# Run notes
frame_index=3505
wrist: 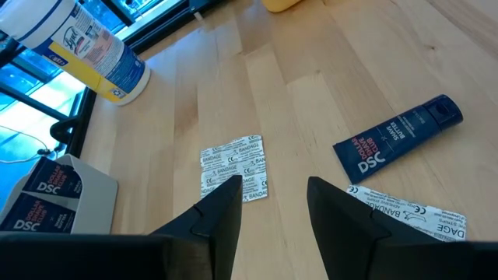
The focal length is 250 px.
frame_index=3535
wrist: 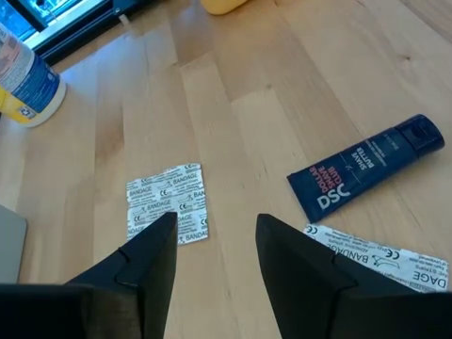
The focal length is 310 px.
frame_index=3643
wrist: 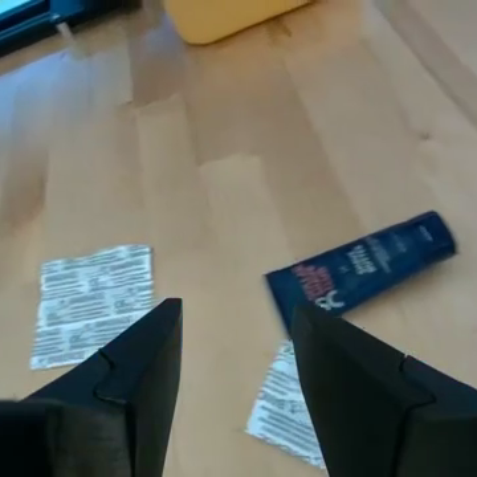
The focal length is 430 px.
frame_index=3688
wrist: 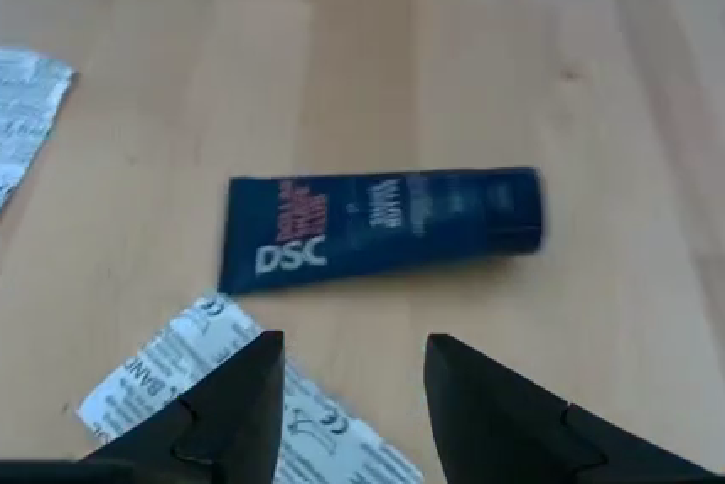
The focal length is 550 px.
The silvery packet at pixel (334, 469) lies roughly 6 cm from the fingertips.
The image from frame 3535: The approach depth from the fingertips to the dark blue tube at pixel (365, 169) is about 11 cm.
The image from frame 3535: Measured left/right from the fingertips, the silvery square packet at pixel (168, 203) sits 3 cm left.
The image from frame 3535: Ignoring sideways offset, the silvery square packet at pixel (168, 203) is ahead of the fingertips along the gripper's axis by 18 cm.
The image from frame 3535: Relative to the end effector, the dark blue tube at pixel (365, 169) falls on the right.
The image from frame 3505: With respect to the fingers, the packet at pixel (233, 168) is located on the left.
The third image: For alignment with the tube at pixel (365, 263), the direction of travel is right.
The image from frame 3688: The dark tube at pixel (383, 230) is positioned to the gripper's right.
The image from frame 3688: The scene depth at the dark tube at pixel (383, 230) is 17 cm.
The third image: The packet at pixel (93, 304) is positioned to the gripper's left.
